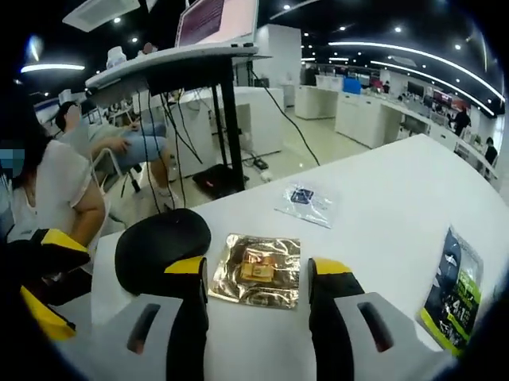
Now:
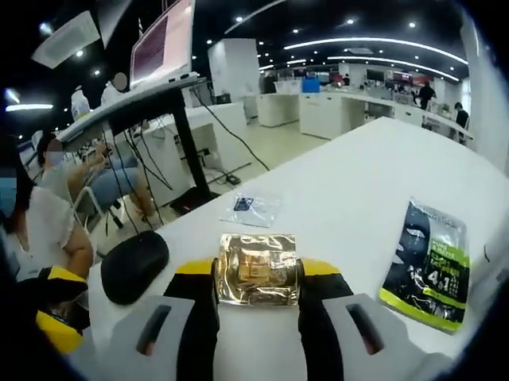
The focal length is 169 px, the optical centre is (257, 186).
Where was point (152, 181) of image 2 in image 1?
[182, 151]
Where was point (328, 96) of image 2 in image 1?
[368, 100]
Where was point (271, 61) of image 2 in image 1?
[313, 54]
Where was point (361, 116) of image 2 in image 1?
[396, 127]
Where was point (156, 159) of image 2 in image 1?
[188, 129]
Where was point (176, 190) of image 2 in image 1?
[204, 164]
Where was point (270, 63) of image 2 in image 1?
[312, 55]
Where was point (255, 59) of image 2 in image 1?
[298, 49]
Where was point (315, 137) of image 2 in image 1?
[348, 139]
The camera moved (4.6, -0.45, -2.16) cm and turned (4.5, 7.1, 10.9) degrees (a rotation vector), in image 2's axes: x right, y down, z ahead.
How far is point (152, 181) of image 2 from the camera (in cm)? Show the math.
In image 1: (182, 151)
Lens distortion: too large to triangulate
Depth by eye ~ 131.4 cm
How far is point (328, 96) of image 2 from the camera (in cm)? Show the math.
In image 1: (368, 100)
Lens distortion: too large to triangulate
Depth by eye ~ 196.7 cm
